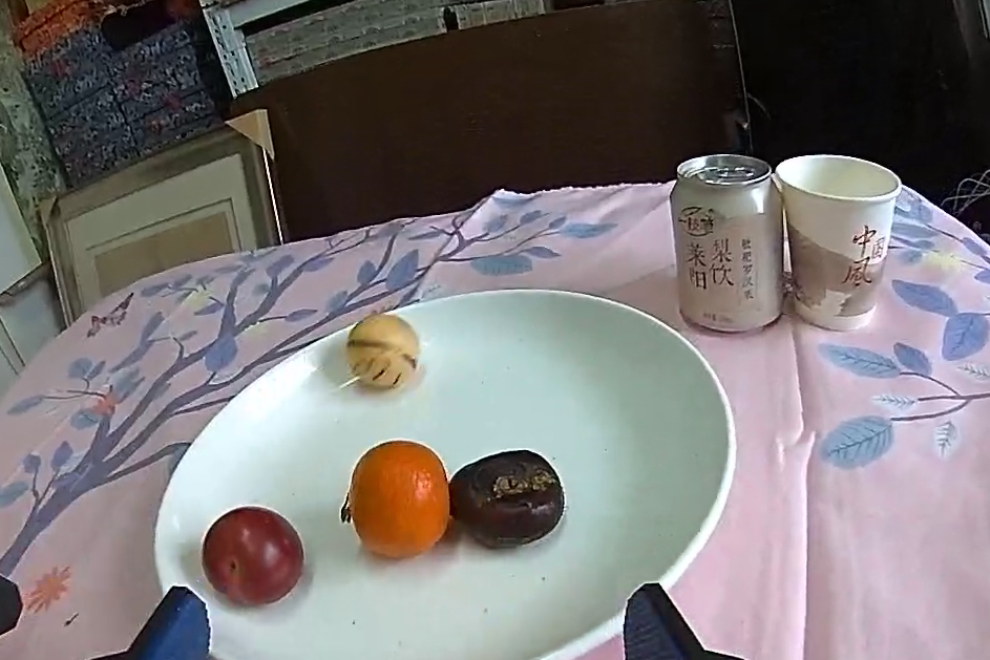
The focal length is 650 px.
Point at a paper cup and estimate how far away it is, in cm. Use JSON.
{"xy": [837, 199], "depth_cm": 25.4}
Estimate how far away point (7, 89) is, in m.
1.197
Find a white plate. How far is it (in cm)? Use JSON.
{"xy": [574, 379], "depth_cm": 32.3}
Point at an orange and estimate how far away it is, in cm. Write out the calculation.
Position in the image: (400, 488)
Opposite edges: (383, 556), (416, 443)
Span in the image = √((416 - 383)² + (556 - 443)²) = 118 px
True span ≈ 4.5 cm
Depth = focal length · true span / span in the image = 650 · 4.5 / 118 = 24.8 cm
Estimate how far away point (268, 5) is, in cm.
100.3
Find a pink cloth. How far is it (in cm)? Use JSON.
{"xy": [953, 540], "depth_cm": 18.0}
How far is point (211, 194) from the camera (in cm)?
117.5
